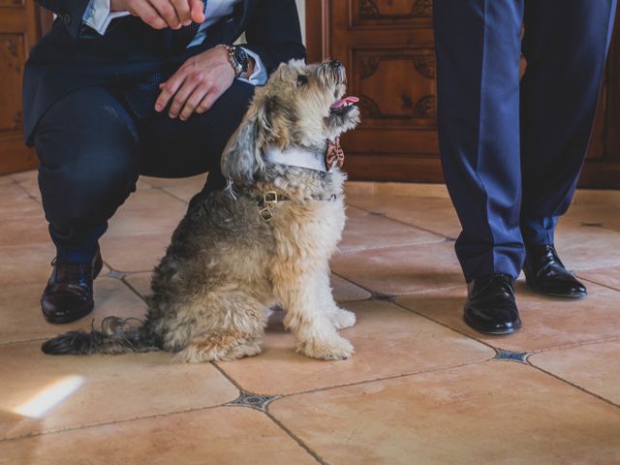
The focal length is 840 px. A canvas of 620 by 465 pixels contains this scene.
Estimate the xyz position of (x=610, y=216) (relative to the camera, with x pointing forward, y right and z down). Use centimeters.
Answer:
(358, 128, -7)

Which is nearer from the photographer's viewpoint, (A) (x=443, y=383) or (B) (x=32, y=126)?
(A) (x=443, y=383)

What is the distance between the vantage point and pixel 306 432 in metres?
1.54

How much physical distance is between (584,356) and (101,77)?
146cm

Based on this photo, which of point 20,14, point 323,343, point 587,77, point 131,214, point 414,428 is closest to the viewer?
point 414,428

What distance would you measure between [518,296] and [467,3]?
0.85 meters

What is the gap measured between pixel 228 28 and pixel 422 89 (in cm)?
195

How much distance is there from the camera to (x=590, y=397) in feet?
5.49

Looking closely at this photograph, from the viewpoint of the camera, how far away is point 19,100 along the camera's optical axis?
5367 mm

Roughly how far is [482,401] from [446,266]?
1.14 meters

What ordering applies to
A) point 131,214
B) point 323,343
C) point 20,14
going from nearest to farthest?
point 323,343 < point 131,214 < point 20,14

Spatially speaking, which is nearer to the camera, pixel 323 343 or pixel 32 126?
pixel 323 343

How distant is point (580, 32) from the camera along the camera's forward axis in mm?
2258

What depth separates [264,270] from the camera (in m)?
1.96

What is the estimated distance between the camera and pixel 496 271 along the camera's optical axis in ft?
7.27

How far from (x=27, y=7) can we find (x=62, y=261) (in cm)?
345

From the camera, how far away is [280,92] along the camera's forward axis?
1.96m

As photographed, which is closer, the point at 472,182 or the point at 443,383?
the point at 443,383

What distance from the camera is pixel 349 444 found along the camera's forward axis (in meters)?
1.49

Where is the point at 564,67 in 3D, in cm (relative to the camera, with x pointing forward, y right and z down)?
(232, 70, -46)

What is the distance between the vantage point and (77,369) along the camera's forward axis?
1907 mm

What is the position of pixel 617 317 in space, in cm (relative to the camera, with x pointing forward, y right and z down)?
(219, 80, 22)

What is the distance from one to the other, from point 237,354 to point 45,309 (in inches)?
25.7
